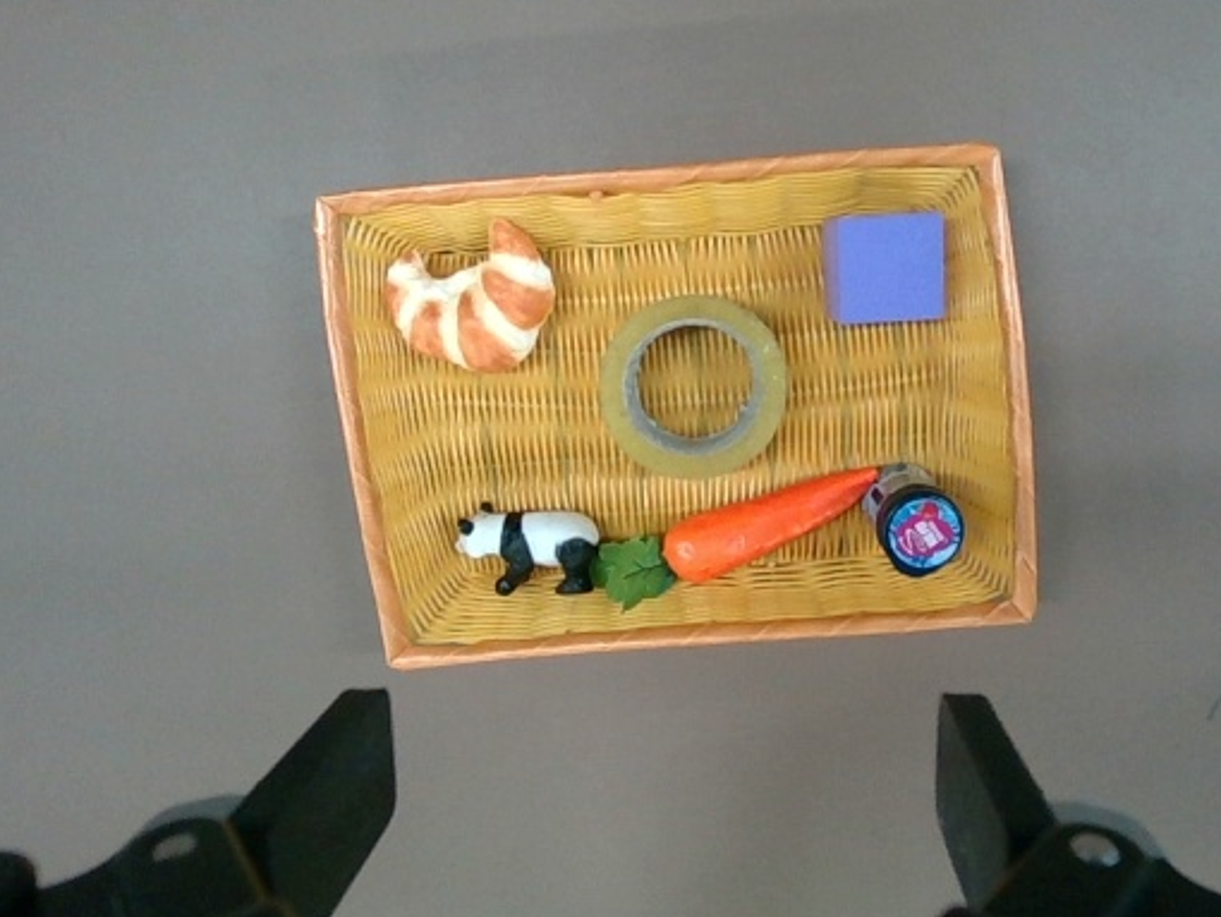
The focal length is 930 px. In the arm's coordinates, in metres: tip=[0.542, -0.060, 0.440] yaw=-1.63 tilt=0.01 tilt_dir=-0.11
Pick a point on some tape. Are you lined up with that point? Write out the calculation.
Tape: pixel (685, 458)
Spot straight below the gripper: (707, 447)
Error right in the picture ≈ -0.014 m
Error up in the picture ≈ -0.006 m
Picture right, in the arm's axes = (cos(yaw), sin(yaw)) = (cos(-1.63), sin(-1.63)) = (-0.059, -0.998)
Picture up, in the arm's axes = (-sin(yaw), cos(yaw)) = (0.998, -0.059)
Move = error right · picture right + error up · picture up = -0.014 · (-0.059, -0.998) + (-0.006) · (0.998, -0.059) = (-0.005, 0.014) m
Goal = tip + move = (0.542, -0.060) + (-0.005, 0.014) = (0.537, -0.046) m
Length of the move = √((-0.005)² + 0.014²) = 0.015 m
Lined up (within 0.02 m)? 0.015 < 0.02, so yes
